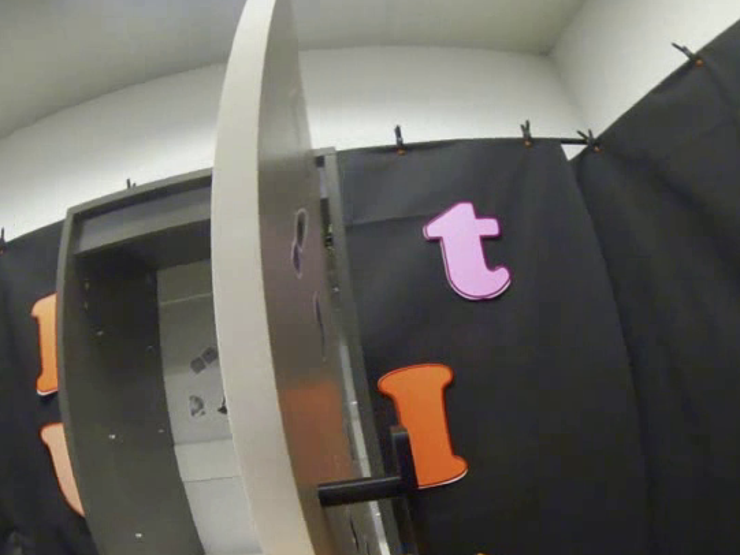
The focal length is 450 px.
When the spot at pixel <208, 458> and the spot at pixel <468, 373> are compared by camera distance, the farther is the spot at pixel <468, 373>.
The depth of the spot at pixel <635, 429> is 867mm.
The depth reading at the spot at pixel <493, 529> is 820mm.
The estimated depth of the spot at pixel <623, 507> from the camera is 798mm.
